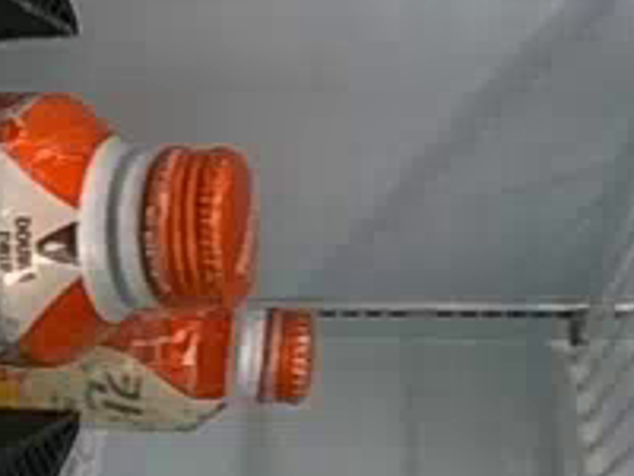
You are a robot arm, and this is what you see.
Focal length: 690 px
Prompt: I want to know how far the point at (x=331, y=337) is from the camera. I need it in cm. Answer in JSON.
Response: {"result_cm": 44.3}

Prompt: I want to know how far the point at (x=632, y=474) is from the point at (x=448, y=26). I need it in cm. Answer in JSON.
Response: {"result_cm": 28.1}

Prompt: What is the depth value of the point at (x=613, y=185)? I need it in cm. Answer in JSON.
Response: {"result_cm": 30.3}

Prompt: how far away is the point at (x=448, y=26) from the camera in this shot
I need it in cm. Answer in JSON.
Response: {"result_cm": 23.1}

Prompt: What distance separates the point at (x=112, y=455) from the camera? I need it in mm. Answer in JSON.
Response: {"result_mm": 414}

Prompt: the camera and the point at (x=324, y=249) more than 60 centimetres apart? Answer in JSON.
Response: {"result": false}

